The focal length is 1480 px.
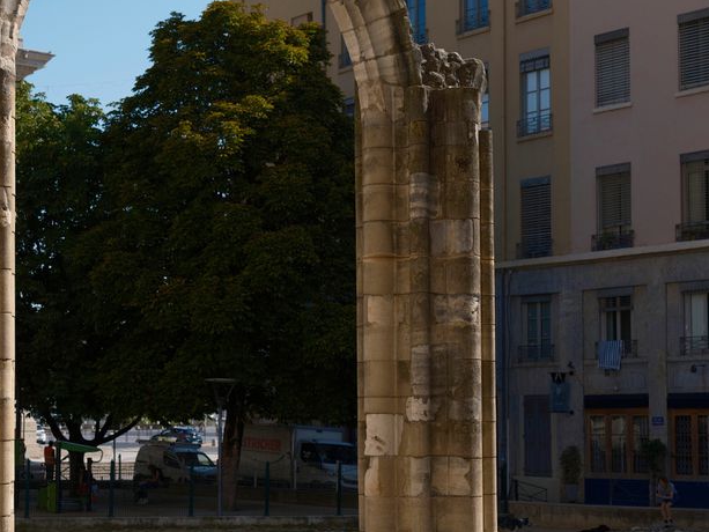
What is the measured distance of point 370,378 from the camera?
45.8 feet

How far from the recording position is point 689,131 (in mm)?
38342

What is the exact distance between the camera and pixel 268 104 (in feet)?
117

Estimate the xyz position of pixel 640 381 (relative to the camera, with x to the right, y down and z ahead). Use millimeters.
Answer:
(7336, 2989, 38858)

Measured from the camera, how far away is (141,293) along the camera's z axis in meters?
34.9

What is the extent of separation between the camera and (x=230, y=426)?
36.3 m

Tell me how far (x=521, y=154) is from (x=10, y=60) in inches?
1249

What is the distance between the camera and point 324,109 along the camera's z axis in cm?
3703

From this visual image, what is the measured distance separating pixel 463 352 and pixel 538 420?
28.2 m

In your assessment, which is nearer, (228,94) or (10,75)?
(10,75)

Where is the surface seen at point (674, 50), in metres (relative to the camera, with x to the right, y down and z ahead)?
(8.10, -5.46, 38.91)

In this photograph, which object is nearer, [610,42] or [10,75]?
[10,75]

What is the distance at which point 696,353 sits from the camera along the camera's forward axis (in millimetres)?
37692

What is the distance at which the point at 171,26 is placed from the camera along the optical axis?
37.4 meters

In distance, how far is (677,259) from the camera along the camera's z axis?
38162mm

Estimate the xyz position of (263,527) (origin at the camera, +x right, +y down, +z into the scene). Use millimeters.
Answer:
(-1968, 5678, 31750)

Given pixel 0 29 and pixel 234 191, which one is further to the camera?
pixel 234 191

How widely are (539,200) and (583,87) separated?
132 inches

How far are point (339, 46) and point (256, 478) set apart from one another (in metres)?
14.8

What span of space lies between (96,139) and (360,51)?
26.1m

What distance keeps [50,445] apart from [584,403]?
14.2 meters
